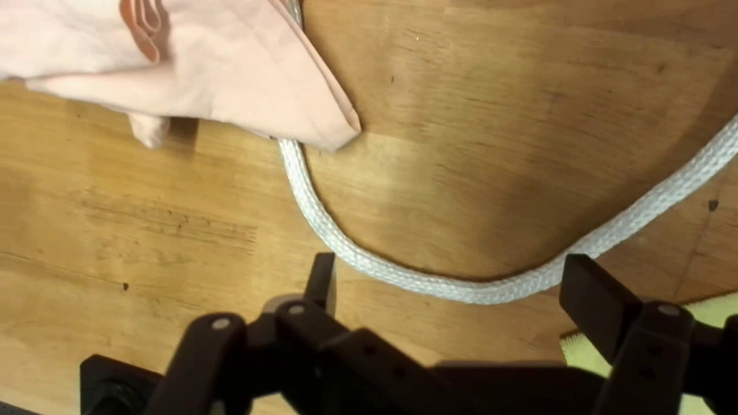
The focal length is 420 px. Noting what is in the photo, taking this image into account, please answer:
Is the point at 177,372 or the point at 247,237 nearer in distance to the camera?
the point at 177,372

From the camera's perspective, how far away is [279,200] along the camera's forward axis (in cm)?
28.4

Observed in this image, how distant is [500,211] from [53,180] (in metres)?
0.320

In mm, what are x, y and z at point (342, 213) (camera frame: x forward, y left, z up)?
(278, 19, -2)

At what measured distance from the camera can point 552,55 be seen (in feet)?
0.760

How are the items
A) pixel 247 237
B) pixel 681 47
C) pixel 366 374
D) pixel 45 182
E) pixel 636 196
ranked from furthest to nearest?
pixel 45 182
pixel 247 237
pixel 636 196
pixel 681 47
pixel 366 374

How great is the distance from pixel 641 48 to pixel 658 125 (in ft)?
0.138

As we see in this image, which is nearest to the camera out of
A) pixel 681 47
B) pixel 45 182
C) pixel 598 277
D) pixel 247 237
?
pixel 598 277

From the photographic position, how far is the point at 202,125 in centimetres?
28.0

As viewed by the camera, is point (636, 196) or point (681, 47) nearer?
point (681, 47)

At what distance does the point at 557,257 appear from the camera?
25.5cm

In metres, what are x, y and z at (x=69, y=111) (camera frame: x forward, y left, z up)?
(0.297, 0.212, 0.069)

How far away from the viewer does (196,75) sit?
0.786 feet

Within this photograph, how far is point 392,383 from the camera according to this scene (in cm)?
8.1

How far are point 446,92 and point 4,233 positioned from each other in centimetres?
35.7

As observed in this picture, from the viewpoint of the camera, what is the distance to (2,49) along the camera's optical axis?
0.218 meters

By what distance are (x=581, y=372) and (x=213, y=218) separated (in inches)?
10.17

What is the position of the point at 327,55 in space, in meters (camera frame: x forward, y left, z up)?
(0.254, 0.026, 0.093)

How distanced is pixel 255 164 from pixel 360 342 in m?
0.209

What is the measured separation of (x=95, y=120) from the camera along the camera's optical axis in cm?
29.5

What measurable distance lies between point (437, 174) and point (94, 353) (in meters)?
0.316

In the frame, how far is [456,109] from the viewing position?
0.248m
